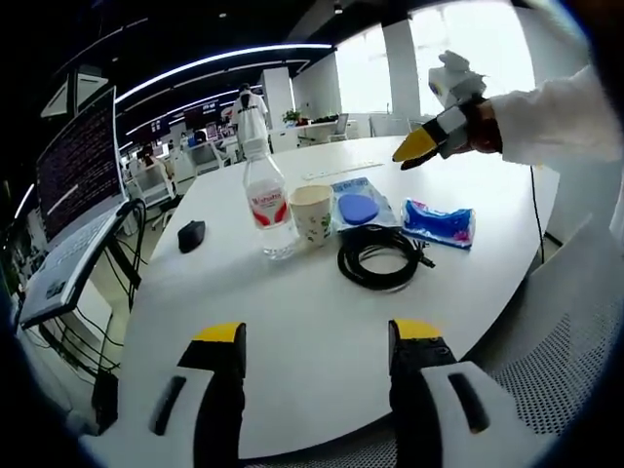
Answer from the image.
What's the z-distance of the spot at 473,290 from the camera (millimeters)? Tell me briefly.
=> Relative to the camera, the spot at 473,290 sits at a depth of 203 mm.
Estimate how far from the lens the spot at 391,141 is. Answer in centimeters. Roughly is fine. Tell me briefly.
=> Looking through the camera, the spot at 391,141 is about 109 cm away.
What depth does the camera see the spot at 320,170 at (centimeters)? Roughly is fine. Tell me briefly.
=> The spot at 320,170 lies at roughly 68 cm from the camera.
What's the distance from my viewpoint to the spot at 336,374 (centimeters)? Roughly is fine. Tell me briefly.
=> The spot at 336,374 sits 16 cm from the camera.
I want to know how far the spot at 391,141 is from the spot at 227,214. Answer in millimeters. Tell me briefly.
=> The real-world distance between the spot at 391,141 and the spot at 227,214 is approximately 1035 mm.
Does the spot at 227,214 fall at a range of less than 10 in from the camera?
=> no
